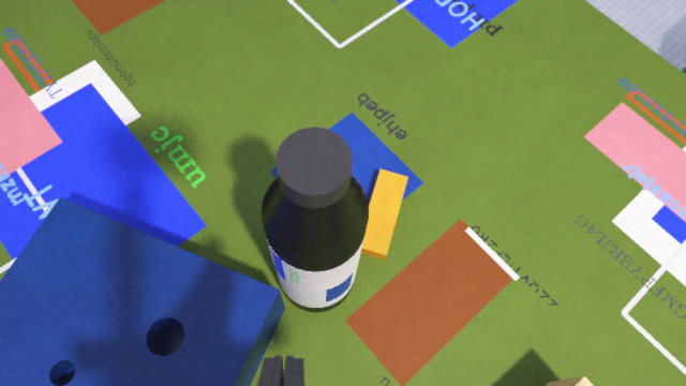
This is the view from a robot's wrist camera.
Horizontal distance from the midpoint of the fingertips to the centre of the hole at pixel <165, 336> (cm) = 8.2 centimetres
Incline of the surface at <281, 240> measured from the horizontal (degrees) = 69°
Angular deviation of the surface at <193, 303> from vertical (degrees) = 90°
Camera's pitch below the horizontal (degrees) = 65°
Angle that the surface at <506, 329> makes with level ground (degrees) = 0°
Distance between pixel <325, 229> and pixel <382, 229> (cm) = 13.9 centimetres
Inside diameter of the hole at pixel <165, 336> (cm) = 2.0 centimetres
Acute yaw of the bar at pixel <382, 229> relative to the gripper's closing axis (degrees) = 74°
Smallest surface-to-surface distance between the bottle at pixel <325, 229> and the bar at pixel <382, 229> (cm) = 0.6 centimetres
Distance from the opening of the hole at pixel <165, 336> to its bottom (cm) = 2.4 centimetres
